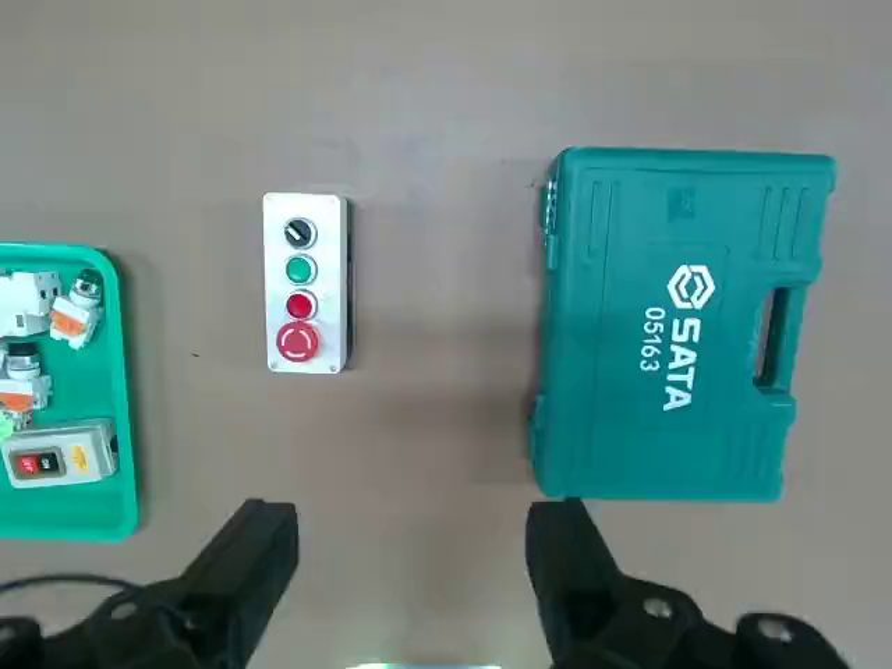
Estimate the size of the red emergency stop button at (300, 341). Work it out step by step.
True size ≈ 4.0 cm
Endpoints: (276, 341), (319, 341)
Apparent size = 319 − 276 = 43 px
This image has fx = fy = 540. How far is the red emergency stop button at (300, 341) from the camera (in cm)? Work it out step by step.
Depth = focal length × true size / apparent size = 540 × 4.0 / 43 = 50.2 cm
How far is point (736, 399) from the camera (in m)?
0.524
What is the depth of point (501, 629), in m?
0.665
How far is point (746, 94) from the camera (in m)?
0.531
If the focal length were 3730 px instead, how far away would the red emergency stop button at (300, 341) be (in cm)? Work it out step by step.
Depth = focal length × true size / apparent size = 3730 × 4.0 / 43 = 347.0 cm
